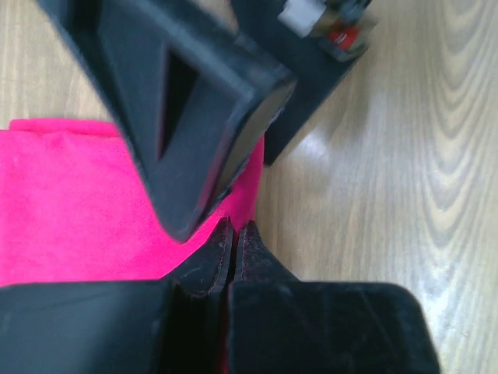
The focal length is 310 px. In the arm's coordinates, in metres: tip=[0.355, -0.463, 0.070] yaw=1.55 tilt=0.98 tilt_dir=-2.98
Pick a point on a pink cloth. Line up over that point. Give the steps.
Pink cloth: pixel (70, 202)
Going straight down, the gripper lands at: (239, 224)
Error right in the picture ≈ -0.139 m
Error up in the picture ≈ 0.013 m
Picture right, in the arm's axes = (cos(yaw), sin(yaw)) = (cos(1.55), sin(1.55)) = (0.021, 1.000)
Picture up, in the arm's axes = (-sin(yaw), cos(yaw)) = (-1.000, 0.021)
Move = error right · picture right + error up · picture up = -0.139 · (0.021, 1.000) + 0.013 · (-1.000, 0.021) = (-0.016, -0.139) m
Goal = tip + move = (0.355, -0.463) + (-0.016, -0.139) = (0.339, -0.602) m
Distance to move = √((-0.016)² + (-0.139)²) = 0.140 m
Lined up before the move (within 0.02 m)? 0.140 ≥ 0.02, so no
